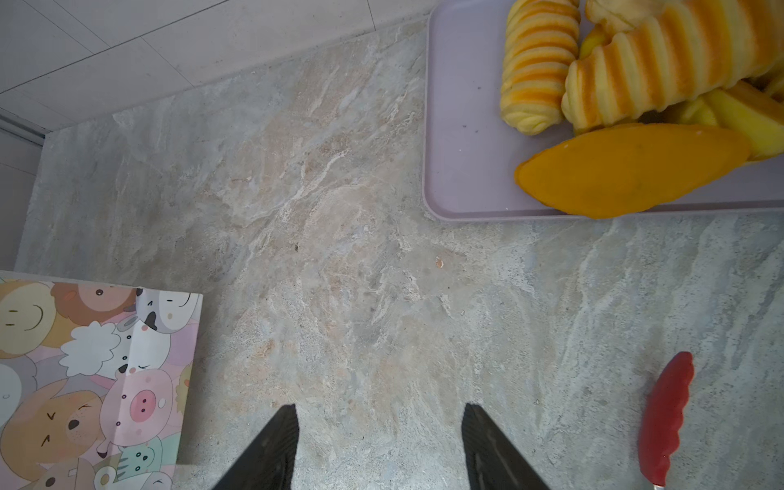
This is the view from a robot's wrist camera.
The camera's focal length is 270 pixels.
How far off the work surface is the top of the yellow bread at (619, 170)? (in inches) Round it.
3 inches
